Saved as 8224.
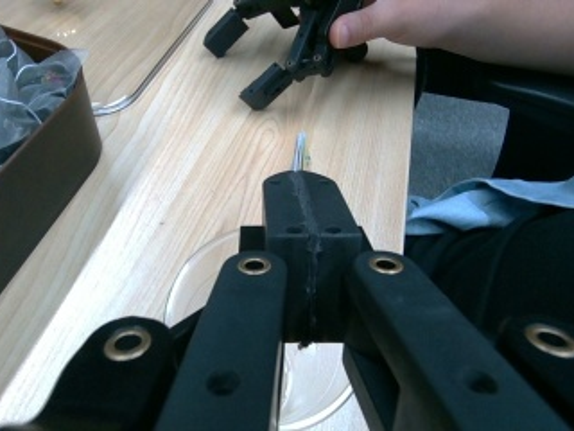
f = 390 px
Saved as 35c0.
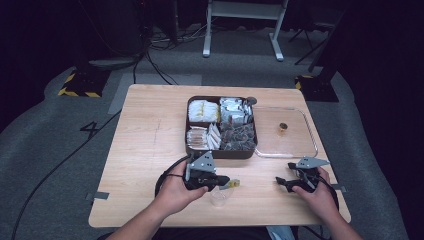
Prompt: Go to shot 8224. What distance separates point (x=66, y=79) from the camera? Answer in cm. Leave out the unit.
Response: 22.5

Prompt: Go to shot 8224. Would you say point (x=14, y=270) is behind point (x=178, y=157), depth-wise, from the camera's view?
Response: Nope.

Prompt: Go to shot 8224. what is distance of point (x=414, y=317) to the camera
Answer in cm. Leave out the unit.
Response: 6.5

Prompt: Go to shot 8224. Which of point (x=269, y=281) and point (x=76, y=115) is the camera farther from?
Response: point (x=76, y=115)

